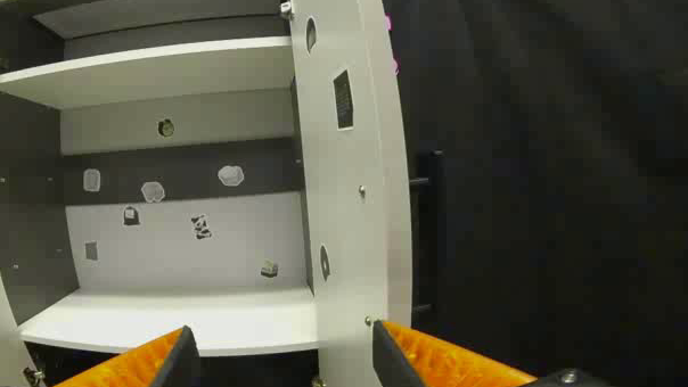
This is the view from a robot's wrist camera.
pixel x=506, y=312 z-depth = 98.1 centimeters
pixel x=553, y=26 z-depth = 78.9 centimeters
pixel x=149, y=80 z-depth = 50.1 centimeters
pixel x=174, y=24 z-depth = 60.8 centimeters
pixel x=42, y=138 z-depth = 49.7 centimeters
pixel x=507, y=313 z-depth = 98.0 centimeters
